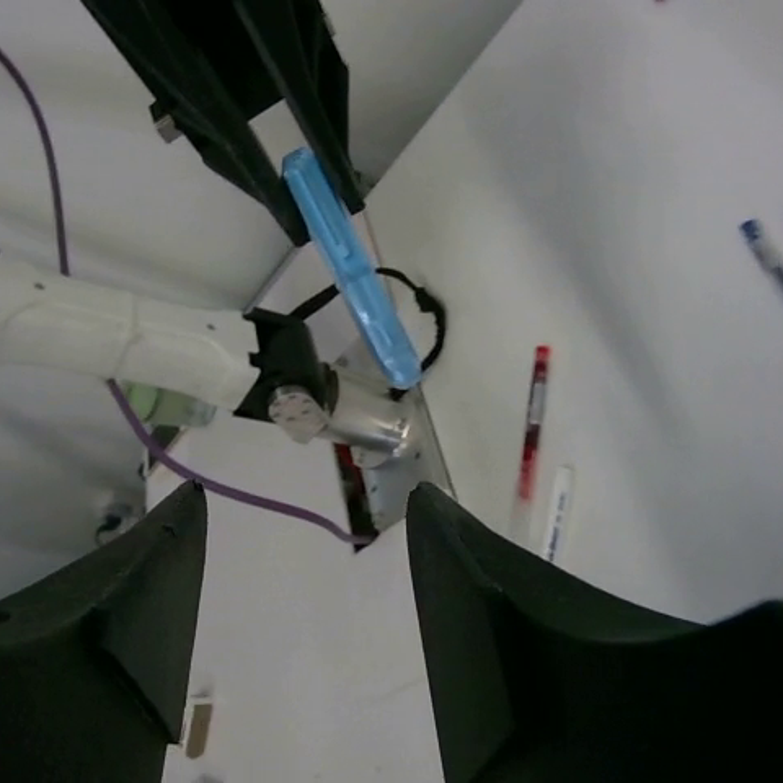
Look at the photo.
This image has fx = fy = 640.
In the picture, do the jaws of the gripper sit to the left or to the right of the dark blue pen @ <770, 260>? left
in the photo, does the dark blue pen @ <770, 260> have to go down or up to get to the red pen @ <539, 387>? down
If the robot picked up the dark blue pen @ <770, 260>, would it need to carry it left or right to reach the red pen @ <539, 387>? left
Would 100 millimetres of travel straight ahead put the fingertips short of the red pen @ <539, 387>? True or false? true
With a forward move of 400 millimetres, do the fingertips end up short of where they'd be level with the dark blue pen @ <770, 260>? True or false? false
